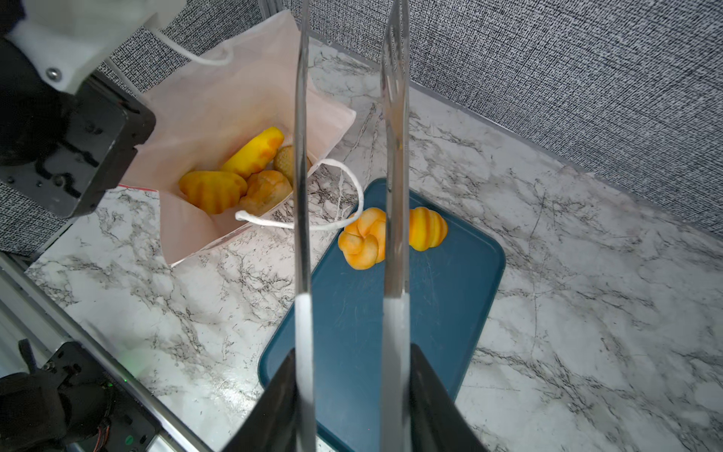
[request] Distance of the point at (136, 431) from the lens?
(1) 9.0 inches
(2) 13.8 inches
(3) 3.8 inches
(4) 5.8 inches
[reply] 2
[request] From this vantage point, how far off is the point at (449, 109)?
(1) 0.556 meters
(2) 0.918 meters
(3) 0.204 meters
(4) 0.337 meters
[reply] 1
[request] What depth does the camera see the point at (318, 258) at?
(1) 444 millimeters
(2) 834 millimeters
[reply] 1
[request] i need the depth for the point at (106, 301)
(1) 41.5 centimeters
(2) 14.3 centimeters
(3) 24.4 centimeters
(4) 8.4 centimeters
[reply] 1
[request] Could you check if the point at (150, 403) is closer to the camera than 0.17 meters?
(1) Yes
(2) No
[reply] 2
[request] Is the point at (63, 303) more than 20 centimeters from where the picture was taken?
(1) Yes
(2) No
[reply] 1
